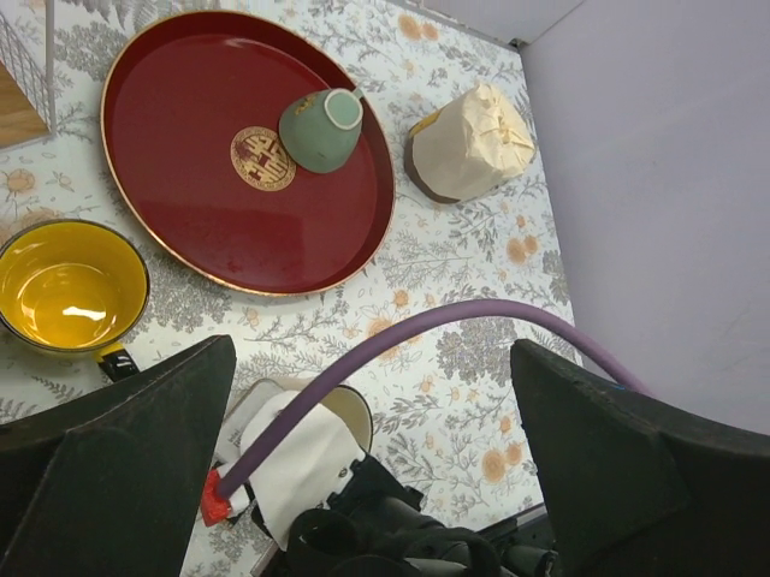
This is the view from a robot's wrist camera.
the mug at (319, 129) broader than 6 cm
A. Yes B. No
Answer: A
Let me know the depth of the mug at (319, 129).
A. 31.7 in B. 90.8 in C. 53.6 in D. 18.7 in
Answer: D
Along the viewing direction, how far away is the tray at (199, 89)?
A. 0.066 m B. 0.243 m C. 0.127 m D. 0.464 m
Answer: D
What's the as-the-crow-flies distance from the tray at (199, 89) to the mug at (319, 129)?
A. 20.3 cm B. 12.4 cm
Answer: B
